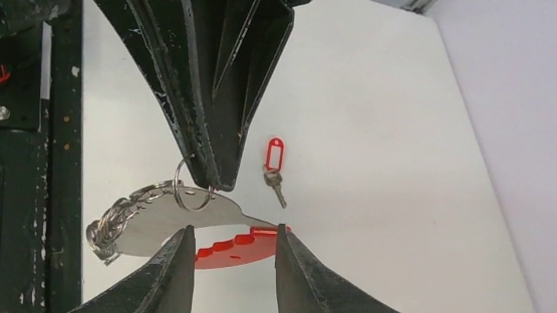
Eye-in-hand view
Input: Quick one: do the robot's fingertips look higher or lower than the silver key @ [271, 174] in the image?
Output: Lower
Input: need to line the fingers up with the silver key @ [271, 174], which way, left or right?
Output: Right
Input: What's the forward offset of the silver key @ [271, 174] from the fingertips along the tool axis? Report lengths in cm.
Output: Approximately 29.4 cm
